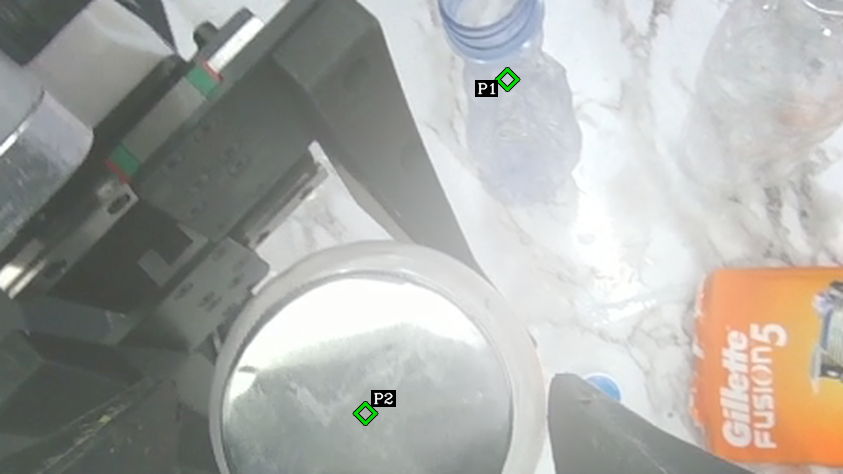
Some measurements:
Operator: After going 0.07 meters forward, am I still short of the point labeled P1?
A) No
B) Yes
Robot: B
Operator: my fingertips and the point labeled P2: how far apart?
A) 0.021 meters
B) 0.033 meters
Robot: A
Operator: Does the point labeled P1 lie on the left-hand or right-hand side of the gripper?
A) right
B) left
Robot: A
